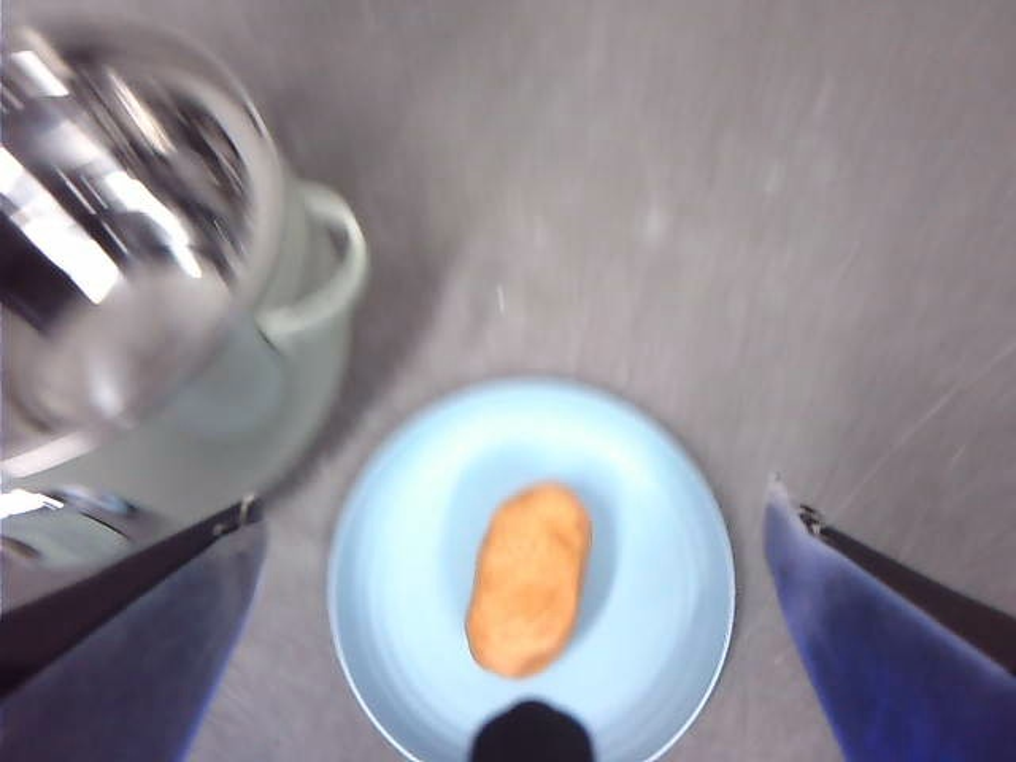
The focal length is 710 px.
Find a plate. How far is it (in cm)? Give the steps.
Location: (637, 673)
Endpoints: (329, 570), (732, 570)
Apparent span = 732 − 329 = 403 px
Real span ≈ 20.1 cm
Depth = focal length × real span ÷ apparent span = 710 × 20.1 ÷ 403 = 35.4 cm
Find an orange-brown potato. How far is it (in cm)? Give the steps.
Location: (531, 564)
Endpoints: (510, 677), (546, 485)
Apparent span = √((546 − 510)² + (677 − 485)²) = 195 px
Real span ≈ 8.8 cm
Depth = focal length × real span ÷ apparent span = 710 × 8.8 ÷ 195 = 32.0 cm
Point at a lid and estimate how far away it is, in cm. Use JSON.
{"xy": [143, 186], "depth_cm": 40.6}
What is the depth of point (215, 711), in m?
0.099
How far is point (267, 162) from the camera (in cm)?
33.0
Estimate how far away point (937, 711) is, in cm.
8.0
